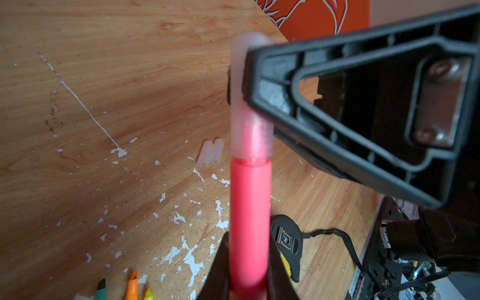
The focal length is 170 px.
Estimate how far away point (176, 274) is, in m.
0.187
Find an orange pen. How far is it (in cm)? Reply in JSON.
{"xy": [134, 280], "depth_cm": 16.4}
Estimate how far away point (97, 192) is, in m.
0.190
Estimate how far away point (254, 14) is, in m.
0.534
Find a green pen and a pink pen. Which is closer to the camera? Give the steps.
Green pen: pixel (100, 290), depth ~ 15.3 cm
Pink pen: pixel (254, 281), depth ~ 6.3 cm
Depths: 6.3 < 15.3
Closer to the camera: pink pen
